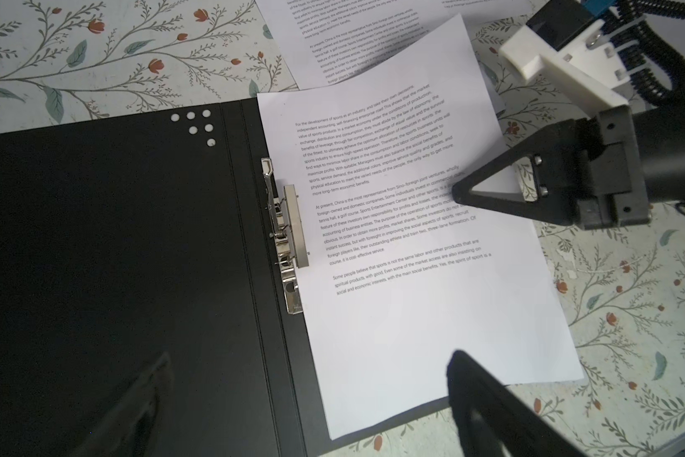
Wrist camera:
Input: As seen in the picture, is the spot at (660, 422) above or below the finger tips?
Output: below
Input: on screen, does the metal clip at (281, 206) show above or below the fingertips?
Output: above
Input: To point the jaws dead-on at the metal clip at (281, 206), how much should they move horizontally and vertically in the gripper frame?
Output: left by 2.2 centimetres, down by 2.9 centimetres
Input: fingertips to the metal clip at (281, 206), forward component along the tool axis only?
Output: 17.4 centimetres
